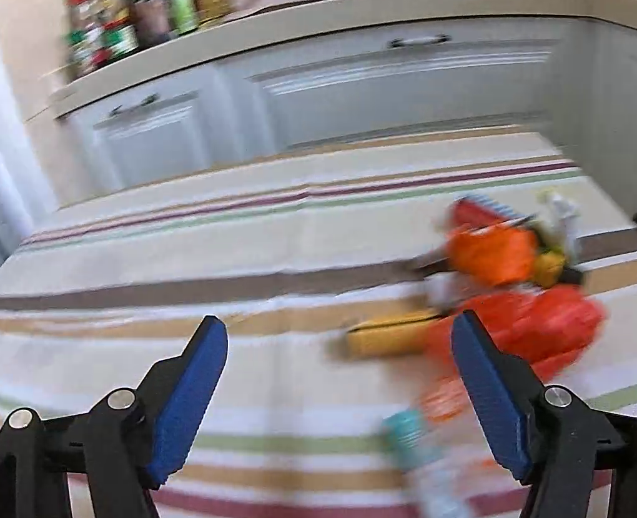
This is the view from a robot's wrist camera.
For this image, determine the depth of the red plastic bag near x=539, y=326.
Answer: The camera sees the red plastic bag near x=539, y=326 at a depth of 17 centimeters.
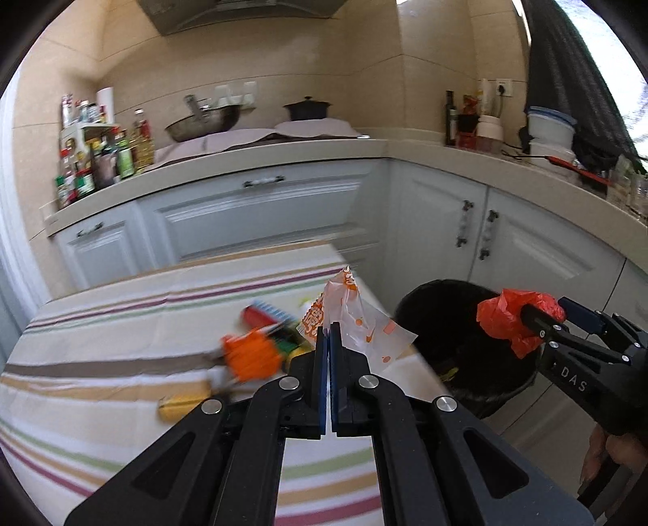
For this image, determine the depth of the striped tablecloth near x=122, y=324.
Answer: The camera sees the striped tablecloth near x=122, y=324 at a depth of 27 centimeters.
